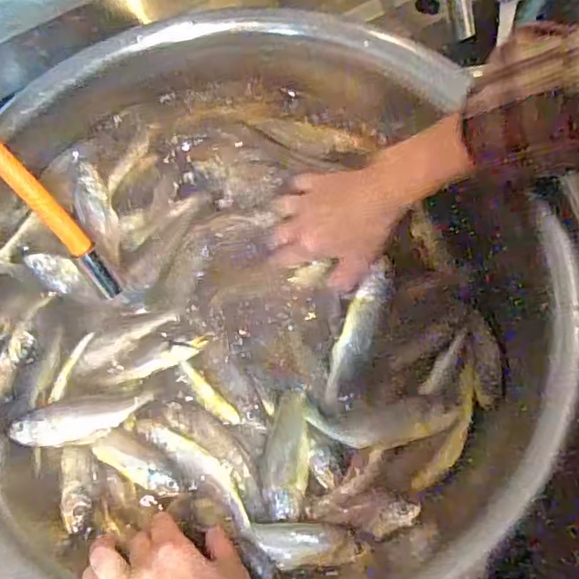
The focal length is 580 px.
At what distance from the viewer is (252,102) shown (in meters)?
0.566

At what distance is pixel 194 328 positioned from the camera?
1.668 ft

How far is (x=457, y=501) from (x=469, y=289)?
169mm

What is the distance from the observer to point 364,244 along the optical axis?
483mm

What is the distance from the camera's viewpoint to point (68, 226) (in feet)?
1.392

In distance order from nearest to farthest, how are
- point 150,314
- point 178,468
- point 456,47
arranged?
point 178,468
point 150,314
point 456,47

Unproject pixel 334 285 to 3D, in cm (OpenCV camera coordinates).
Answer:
(3.8, -0.3, 52.9)

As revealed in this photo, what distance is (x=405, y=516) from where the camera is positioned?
459 mm

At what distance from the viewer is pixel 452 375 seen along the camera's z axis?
1.626ft

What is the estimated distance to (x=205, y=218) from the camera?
546mm

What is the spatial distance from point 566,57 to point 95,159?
0.392 m

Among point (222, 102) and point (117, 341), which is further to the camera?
point (222, 102)

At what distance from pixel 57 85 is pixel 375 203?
303 mm

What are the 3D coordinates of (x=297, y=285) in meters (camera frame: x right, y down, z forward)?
(0.005, -0.004, 0.533)

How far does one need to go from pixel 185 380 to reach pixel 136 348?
0.055m

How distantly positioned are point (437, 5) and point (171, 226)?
1.588ft

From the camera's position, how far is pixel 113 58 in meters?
0.515

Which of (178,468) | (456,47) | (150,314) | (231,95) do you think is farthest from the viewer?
(456,47)

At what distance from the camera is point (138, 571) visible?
359 millimetres

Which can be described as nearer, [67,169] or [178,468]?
[178,468]

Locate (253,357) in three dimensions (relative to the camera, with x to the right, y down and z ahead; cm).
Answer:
(-3.3, 6.0, 50.5)

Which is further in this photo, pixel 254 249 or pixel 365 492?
pixel 254 249

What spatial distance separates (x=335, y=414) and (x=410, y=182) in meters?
0.197
